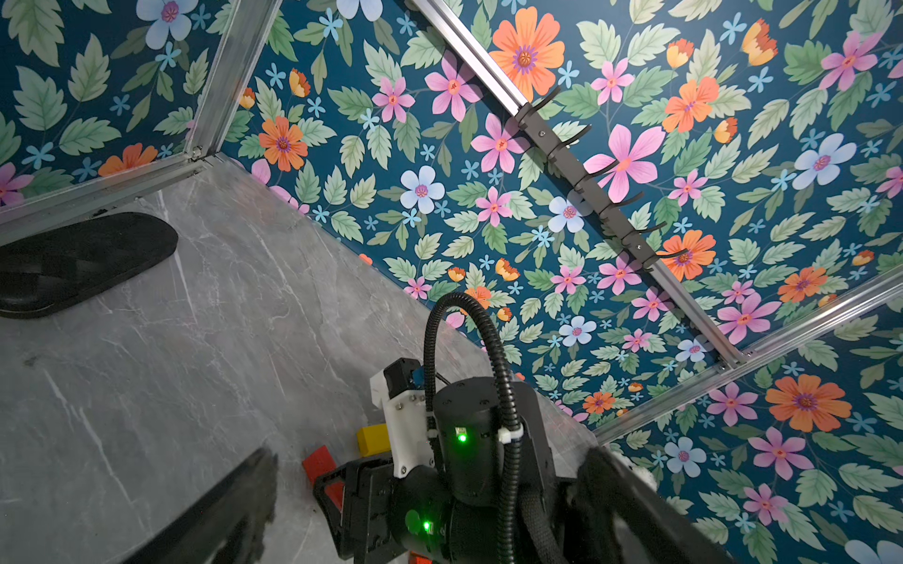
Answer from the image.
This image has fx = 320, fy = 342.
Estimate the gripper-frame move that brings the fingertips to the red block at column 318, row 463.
12.4cm left; 22.0cm down; 15.5cm forward.
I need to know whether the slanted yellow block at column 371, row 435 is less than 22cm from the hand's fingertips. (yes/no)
No.
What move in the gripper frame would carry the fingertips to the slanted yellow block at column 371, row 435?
8.1cm left; 25.1cm down; 21.2cm forward.
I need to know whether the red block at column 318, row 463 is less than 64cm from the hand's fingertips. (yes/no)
Yes.
